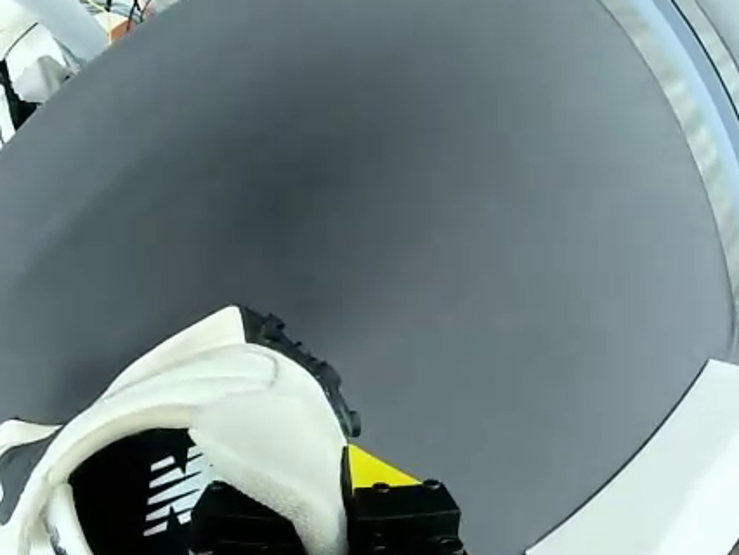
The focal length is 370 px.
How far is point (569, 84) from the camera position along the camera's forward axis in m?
0.30

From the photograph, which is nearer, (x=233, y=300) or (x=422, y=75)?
(x=233, y=300)

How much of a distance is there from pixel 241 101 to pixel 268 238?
117 millimetres

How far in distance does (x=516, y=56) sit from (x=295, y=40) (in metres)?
0.21

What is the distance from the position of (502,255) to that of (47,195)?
0.40 metres

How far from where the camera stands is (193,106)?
0.822 feet

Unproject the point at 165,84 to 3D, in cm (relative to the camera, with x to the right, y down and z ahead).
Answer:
(-16.7, -17.1, 24.6)

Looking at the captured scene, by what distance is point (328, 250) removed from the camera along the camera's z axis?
0.27m

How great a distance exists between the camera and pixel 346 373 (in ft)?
0.88

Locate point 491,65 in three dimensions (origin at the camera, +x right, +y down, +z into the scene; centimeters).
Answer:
(11.9, -20.0, 28.9)

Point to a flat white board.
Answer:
(660, 509)

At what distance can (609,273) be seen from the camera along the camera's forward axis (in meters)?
0.31

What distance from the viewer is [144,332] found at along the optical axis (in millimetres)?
245

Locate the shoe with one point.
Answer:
[172, 437]

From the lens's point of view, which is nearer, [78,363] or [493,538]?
[78,363]

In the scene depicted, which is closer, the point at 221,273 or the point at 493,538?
the point at 221,273

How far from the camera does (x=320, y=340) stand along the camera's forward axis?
265mm

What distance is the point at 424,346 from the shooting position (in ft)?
0.91

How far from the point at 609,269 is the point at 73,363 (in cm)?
50.4
